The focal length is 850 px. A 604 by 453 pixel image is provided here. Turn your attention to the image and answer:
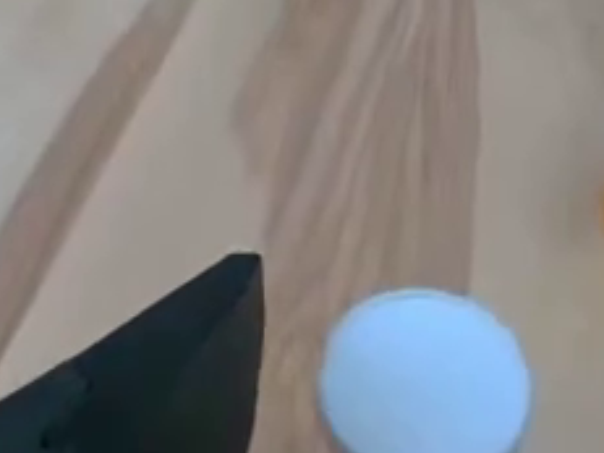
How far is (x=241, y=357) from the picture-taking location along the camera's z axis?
0.319 ft

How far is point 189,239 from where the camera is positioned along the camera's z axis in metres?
0.194

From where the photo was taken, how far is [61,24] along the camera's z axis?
0.787ft

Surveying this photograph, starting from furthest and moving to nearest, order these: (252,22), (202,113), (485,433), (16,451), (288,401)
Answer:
(252,22)
(202,113)
(288,401)
(485,433)
(16,451)

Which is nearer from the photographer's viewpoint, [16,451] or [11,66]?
[16,451]

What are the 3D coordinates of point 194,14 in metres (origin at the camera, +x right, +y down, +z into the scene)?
(-0.031, -0.062, 0.244)

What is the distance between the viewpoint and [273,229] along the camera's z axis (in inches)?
7.70

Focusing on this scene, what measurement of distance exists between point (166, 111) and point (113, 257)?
47mm

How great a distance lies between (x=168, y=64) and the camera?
0.754 ft

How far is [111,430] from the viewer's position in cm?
6.7

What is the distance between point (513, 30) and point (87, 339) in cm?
14.5

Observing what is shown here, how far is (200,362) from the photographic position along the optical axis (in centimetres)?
8.3

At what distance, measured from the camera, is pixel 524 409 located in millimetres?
102

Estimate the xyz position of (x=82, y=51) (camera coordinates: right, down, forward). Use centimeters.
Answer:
(-6.0, -4.9, 23.3)

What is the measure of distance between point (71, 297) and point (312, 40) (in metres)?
0.099

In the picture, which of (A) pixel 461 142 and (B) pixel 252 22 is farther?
(B) pixel 252 22

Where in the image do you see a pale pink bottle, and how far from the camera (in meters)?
(422, 417), 0.102 meters
